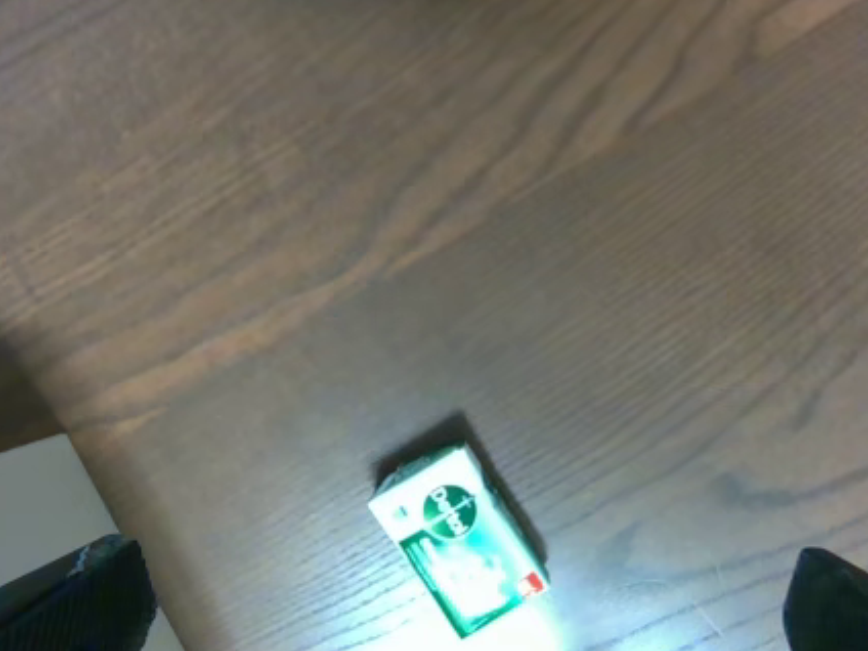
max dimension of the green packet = 3.5 inches
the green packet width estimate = 2.1 inches
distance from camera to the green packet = 12.9 inches
